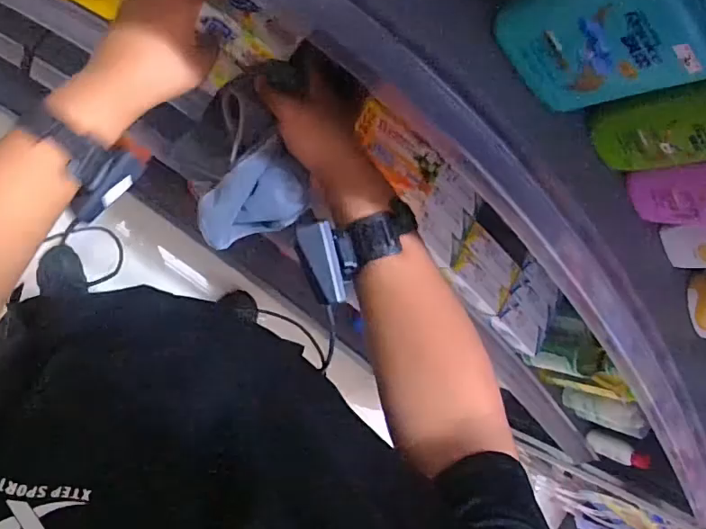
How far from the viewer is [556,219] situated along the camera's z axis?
408 millimetres

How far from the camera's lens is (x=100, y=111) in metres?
0.339

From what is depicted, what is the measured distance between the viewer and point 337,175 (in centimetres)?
45.2

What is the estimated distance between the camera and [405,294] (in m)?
0.432

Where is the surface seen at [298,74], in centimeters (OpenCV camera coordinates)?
(-3.9, -17.1, 48.8)

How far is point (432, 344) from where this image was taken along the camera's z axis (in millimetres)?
415

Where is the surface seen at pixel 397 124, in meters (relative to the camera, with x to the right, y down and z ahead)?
(0.054, -0.142, 0.569)

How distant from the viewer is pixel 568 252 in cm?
42.1

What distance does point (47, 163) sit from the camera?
31.4cm

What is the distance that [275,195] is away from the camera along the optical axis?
49.4cm

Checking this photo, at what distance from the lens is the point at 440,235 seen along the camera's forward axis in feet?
2.172
